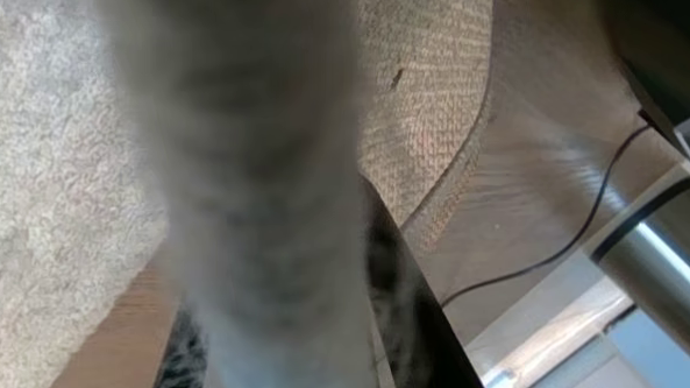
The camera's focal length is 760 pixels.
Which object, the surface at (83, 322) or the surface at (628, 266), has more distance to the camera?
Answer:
The surface at (628, 266).
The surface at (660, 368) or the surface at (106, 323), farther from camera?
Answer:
The surface at (660, 368).
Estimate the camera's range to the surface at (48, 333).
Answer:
44.1 cm.
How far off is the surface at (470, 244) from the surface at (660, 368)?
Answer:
179.8 cm.
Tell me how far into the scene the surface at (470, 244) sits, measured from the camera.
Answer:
88.7 cm.
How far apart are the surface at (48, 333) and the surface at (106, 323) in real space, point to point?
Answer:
4.5 cm.
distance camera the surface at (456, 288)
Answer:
100.4 cm.
